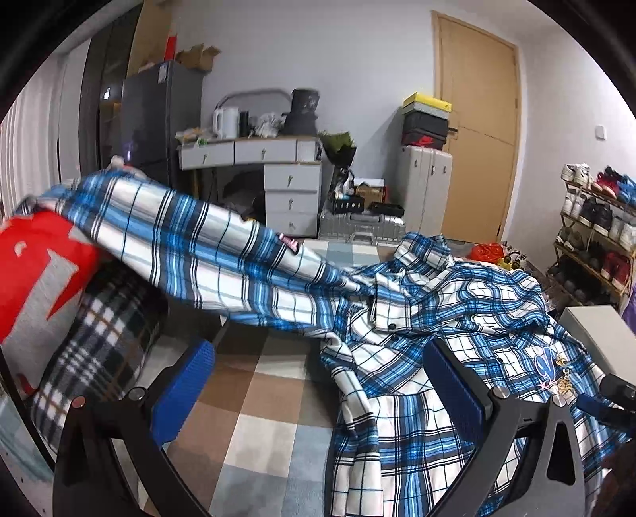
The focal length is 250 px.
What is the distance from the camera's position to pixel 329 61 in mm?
1293

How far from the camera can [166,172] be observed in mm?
1327

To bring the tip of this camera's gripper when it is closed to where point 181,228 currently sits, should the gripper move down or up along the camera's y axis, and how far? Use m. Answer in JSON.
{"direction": "up", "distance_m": 0.074}

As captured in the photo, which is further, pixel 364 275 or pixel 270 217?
pixel 270 217

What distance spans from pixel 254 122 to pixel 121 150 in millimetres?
1061

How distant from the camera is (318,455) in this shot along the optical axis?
18.4cm

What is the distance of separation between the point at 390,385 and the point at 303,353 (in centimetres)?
11.8

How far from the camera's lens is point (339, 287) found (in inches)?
12.68

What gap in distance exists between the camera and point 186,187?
4.921 feet

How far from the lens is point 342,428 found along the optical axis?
0.674ft

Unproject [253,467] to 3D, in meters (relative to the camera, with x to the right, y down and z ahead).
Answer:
(-0.059, 0.183, 0.168)

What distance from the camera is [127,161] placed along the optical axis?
50.02 inches

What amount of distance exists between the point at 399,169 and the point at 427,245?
1246 mm

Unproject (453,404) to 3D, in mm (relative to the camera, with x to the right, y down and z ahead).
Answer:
(51, 50, 70)

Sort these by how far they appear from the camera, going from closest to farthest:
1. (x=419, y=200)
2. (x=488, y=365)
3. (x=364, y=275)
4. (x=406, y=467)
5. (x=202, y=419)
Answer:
(x=406, y=467) < (x=202, y=419) < (x=488, y=365) < (x=364, y=275) < (x=419, y=200)

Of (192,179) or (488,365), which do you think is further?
(192,179)

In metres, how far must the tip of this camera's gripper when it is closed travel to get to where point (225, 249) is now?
0.146

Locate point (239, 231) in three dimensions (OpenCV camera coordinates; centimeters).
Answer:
(-7.6, -3.9, 23.3)

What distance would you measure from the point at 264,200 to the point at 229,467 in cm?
157.5

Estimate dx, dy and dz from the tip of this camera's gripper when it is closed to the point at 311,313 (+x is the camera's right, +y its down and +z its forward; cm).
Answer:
(-0.6, 1.8, 16.4)

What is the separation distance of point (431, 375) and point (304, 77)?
6.380 feet

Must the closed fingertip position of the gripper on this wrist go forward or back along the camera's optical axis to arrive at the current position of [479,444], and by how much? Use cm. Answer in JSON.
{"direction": "back", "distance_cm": 8.5}

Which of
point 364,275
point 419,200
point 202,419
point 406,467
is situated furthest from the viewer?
point 419,200

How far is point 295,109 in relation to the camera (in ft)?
3.964

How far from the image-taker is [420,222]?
140.0 cm

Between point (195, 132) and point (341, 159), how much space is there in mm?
1015

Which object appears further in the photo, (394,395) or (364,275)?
(364,275)
